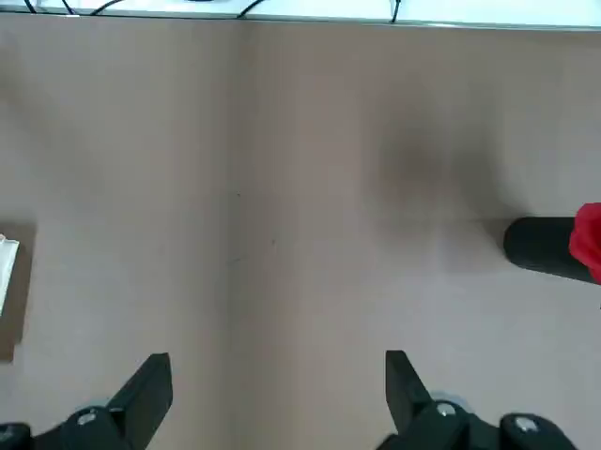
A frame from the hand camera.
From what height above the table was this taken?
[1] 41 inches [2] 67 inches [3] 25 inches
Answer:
3
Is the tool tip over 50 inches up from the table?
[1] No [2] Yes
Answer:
1
